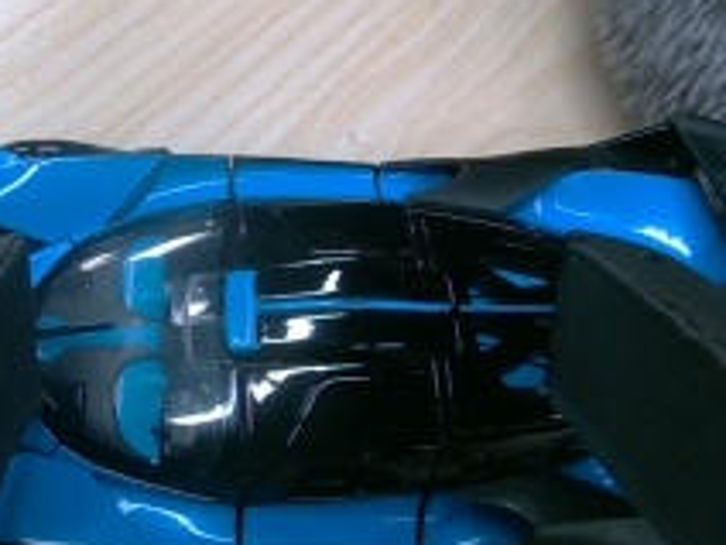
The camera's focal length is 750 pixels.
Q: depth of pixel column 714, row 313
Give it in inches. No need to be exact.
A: 3 in
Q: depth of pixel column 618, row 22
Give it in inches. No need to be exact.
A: 6 in
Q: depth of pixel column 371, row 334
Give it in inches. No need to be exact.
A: 4 in
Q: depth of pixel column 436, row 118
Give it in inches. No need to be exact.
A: 6 in
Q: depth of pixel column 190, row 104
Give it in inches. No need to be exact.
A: 6 in
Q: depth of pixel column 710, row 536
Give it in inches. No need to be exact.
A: 3 in
